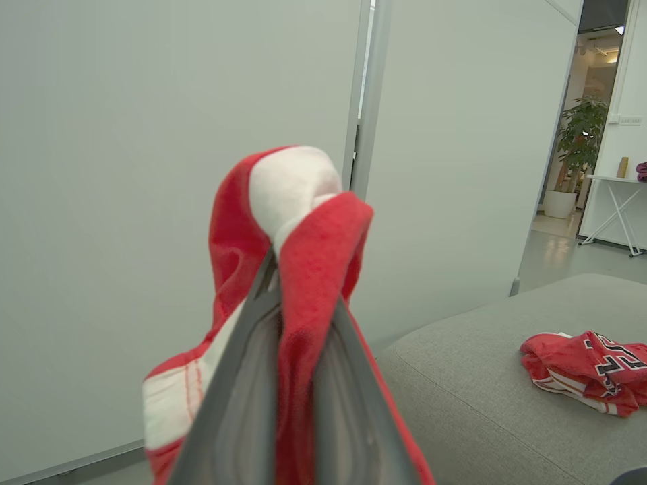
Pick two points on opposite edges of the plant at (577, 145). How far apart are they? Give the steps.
Real size ~ 110.1 cm
Edge pixels: (567, 192), (588, 96)
Apparent size = sqrt((588 - 567)**2 + (192 - 96)**2) = 98 px
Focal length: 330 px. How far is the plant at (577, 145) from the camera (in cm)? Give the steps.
Distance from the camera = focal length * real size / apparent size = 330 * 110.1 / 98 = 370.7 cm
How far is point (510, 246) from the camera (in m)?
1.26
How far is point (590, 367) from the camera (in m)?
0.40
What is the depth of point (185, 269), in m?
0.61
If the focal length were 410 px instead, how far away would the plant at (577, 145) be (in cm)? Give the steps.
Distance from the camera = focal length * real size / apparent size = 410 * 110.1 / 98 = 460.6 cm
